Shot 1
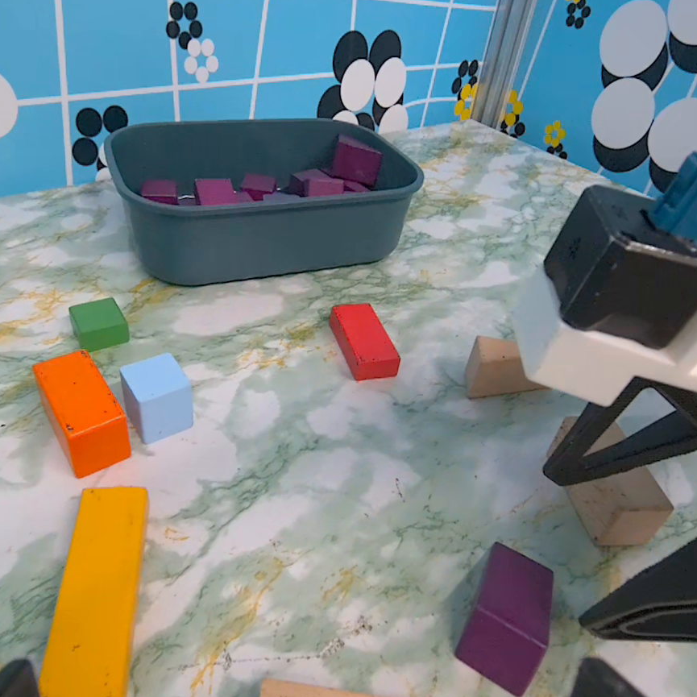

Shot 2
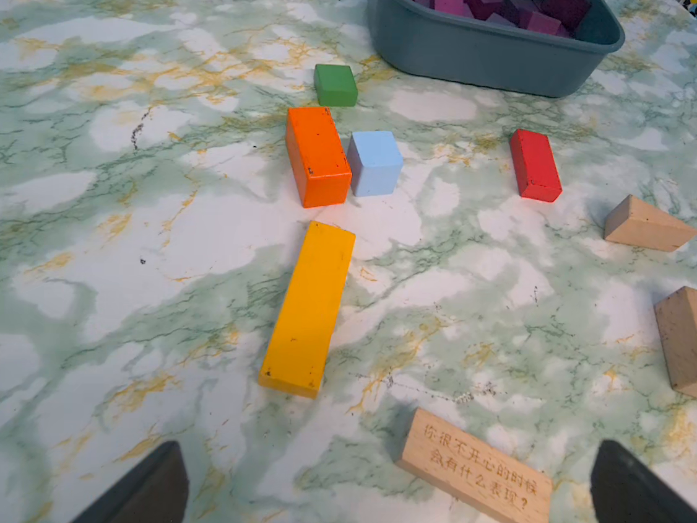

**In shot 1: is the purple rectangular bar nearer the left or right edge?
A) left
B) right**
A

